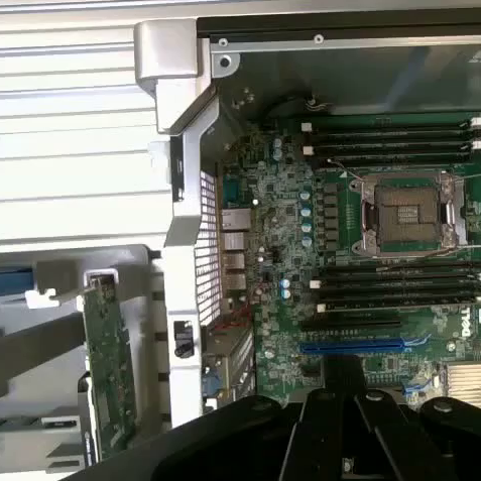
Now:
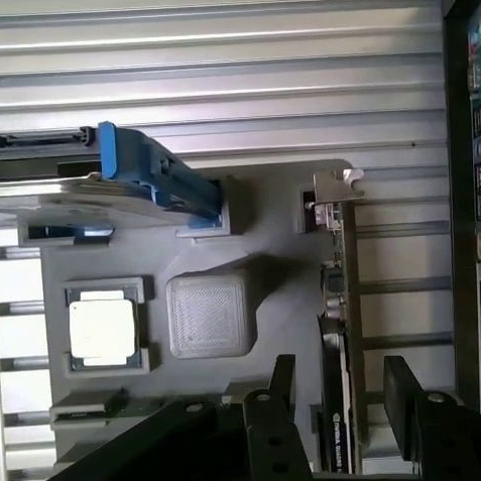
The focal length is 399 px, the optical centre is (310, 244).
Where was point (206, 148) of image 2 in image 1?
[44, 234]
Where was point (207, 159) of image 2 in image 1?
[45, 242]
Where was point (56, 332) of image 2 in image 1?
out of view
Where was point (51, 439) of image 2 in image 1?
out of view
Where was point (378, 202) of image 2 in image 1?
hidden
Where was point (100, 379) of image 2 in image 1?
out of view
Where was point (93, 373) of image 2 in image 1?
out of view
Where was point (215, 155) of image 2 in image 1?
[51, 239]
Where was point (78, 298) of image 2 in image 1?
out of view
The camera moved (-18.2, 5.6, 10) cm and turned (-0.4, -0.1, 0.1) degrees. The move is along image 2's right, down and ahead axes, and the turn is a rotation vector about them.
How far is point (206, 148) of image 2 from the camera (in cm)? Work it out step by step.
In image 1: (44, 234)
Lens distortion: small
With the camera's turn undone = (44, 234) rotated by (0.4, 0.1, -0.1) degrees = (45, 232)
Parallax in x = 45 − 206 = -161 px
Pixels from centre = 45 − 310 = -265 px
Depth = (focal length × move right − pixels from centre × move ahead) / parallax = (399 × (-18.2) − (-265) × 10) / (-161) = (-7261.8 − (-2650)) / (-161) = -4611.8 / (-161) = 28.6 cm
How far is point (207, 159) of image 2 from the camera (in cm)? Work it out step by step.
In image 1: (45, 242)
Lens distortion: small
With the camera's turn undone = (45, 242) rotated by (0.4, 0.1, -0.1) degrees = (46, 240)
Parallax in x = 46 − 207 = -161 px
Pixels from centre = 46 − 310 = -264 px
Depth = (focal length × move right − pixels from centre × move ahead) / parallax = (399 × (-18.2) − (-264) × 10) / (-161) = (-7261.8 − (-2640)) / (-161) = -4621.8 / (-161) = 28.7 cm
